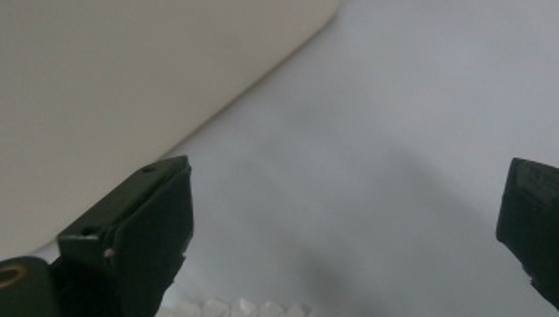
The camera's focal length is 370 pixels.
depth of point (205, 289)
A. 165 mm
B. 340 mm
A
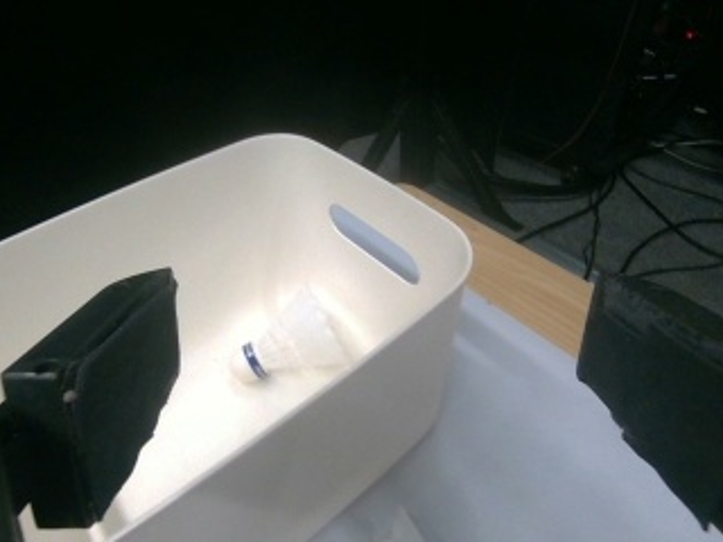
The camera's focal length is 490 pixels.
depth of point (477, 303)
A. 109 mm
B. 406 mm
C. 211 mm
B
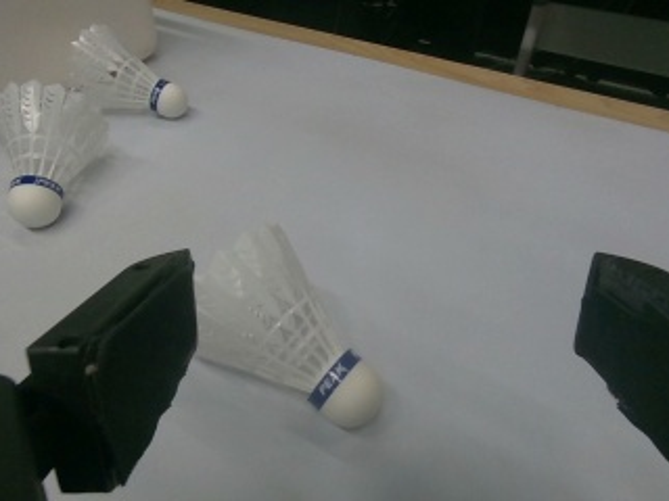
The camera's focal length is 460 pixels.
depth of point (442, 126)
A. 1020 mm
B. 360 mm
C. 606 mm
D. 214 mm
B
